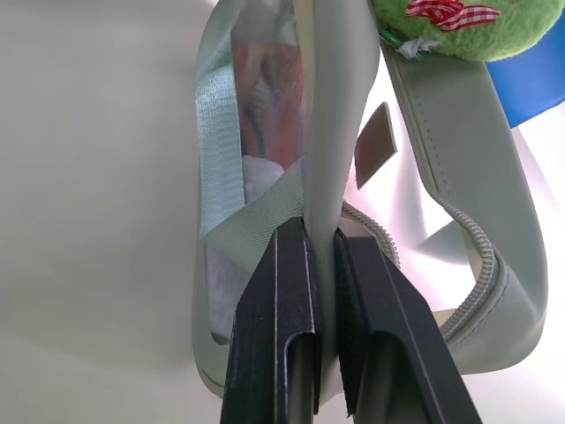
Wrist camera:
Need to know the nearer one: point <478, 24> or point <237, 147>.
Point <478, 24>.
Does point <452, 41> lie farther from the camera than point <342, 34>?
Yep.
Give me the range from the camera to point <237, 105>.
16.3 cm.
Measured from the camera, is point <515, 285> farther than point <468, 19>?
Nope.
